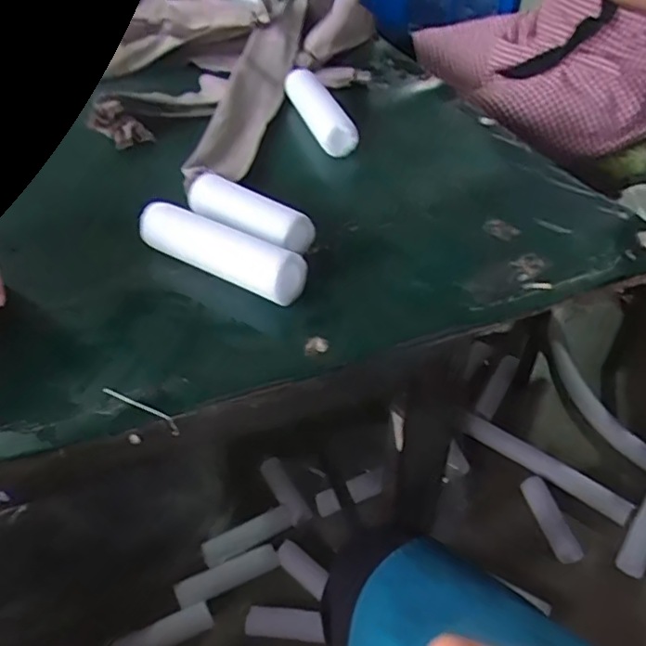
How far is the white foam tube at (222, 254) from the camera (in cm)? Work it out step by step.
Opposite edges: (140, 214), (305, 285)
Real span ≈ 16.1 cm
Span in pixels = √((305 - 140)² + (285 - 214)²) = 180 px
Focal length ≈ 600 px
Depth = focal length × real span / span in pixels = 600 × 16.1 / 180 = 53.7 cm
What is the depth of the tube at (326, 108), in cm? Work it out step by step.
Opposite edges: (290, 71), (351, 152)
Real span ≈ 12.9 cm
Span in pixels = √((351 - 290)² + (152 - 71)²) = 101 px
Depth = focal length × real span / span in pixels = 600 × 12.9 / 101 = 76.6 cm
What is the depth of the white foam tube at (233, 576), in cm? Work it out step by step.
Opposite edges: (177, 599), (277, 554)
Real span ≈ 18.8 cm
Span in pixels = √((277 - 177)² + (599 - 554)²) = 110 px
Depth = focal length × real span / span in pixels = 600 × 18.8 / 110 = 102.5 cm
